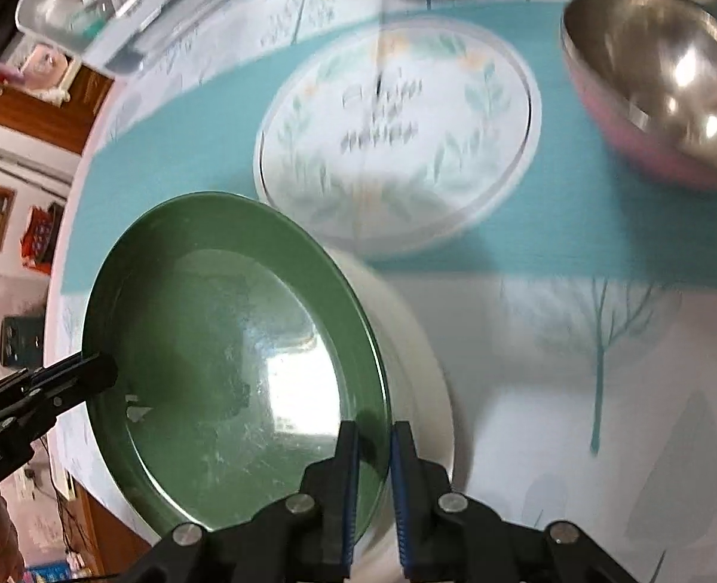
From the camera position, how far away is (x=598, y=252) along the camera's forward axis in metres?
0.15

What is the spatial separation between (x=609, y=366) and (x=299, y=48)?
334 mm

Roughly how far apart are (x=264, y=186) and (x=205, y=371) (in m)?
0.15

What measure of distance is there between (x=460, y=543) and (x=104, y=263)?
0.624ft

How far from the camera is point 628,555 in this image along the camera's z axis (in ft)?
0.36

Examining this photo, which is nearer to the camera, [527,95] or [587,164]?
[587,164]

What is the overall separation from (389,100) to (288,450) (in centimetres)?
21.6

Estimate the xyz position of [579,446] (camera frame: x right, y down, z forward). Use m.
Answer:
(0.106, 0.071, 0.139)

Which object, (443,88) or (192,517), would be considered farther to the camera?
(443,88)

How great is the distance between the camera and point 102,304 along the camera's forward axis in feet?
0.53

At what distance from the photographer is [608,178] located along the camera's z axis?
15.5 centimetres

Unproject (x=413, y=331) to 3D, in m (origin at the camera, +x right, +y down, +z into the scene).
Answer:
(0.026, 0.018, 0.168)

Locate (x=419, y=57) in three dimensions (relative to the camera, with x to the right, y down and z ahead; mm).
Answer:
(40, -167, 218)

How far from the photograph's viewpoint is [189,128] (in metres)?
0.32

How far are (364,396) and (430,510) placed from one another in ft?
0.18

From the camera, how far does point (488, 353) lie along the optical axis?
168 mm

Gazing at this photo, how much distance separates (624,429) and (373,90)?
0.832 feet

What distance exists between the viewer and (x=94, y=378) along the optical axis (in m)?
0.15

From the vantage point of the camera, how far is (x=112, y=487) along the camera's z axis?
28.9 centimetres

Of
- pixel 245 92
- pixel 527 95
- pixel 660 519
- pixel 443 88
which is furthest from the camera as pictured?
pixel 245 92

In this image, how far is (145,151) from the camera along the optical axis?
0.35m

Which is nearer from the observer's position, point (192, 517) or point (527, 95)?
point (192, 517)

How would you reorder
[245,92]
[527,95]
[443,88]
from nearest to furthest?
1. [527,95]
2. [443,88]
3. [245,92]
